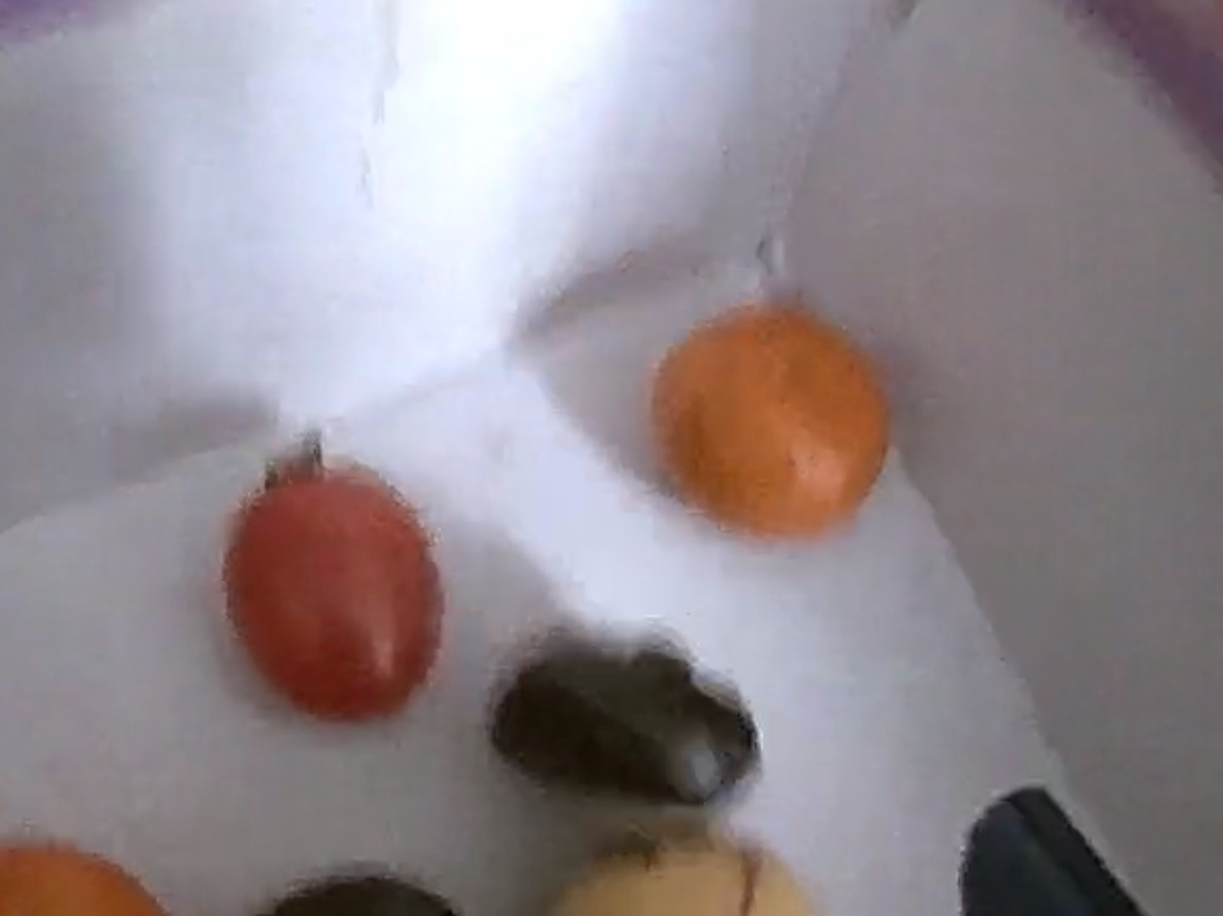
Turning the photo upside down by flipping it top to bottom, on which side would the red tomato near [333, 590] appear, right or left?
Options: left | right
left
If the red tomato near [333, 590] must leave the photo by the nearest side, which way does it travel, right or left?
Options: right | left
left
